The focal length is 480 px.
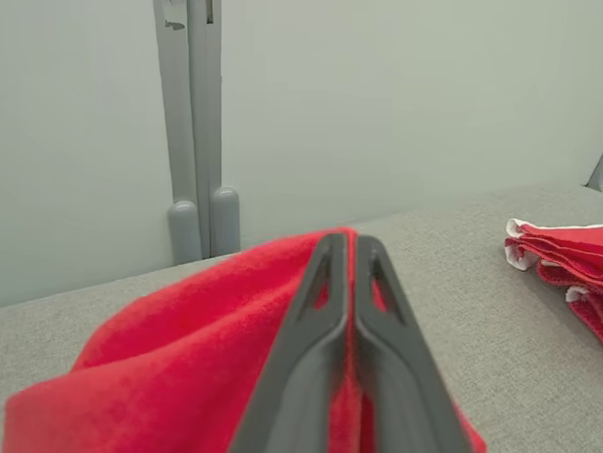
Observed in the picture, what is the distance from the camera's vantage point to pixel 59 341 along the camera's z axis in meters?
0.27

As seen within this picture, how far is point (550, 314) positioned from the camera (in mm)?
318

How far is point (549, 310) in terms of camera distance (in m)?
0.32

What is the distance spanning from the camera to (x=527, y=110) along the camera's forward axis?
0.77m

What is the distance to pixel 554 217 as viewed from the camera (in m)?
0.43

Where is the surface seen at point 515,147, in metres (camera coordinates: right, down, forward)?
(0.365, -0.134, 0.801)

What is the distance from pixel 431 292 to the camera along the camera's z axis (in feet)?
1.06

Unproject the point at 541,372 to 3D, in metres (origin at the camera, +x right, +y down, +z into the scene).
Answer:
(0.144, 0.088, 0.279)

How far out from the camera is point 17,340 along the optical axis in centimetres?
27.1

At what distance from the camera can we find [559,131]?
0.82m

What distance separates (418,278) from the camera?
334mm

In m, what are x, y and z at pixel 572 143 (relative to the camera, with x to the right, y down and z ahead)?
(0.501, -0.153, 0.856)

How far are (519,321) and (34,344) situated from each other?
29.2cm
